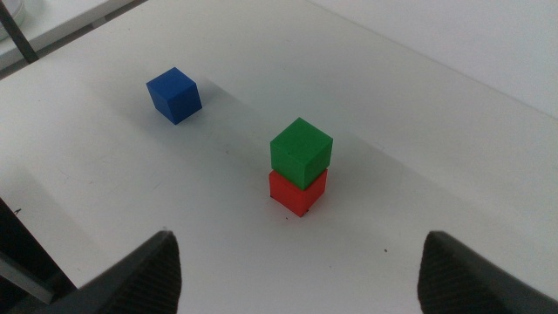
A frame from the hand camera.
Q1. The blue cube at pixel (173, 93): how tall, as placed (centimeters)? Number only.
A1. 5.1

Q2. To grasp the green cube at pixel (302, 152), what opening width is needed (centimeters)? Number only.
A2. 6.5

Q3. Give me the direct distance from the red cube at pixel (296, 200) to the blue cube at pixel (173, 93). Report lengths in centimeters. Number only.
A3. 22.9

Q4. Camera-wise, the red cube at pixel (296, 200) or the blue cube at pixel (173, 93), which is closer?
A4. red cube

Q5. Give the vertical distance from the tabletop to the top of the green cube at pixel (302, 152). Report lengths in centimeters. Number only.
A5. 10.8

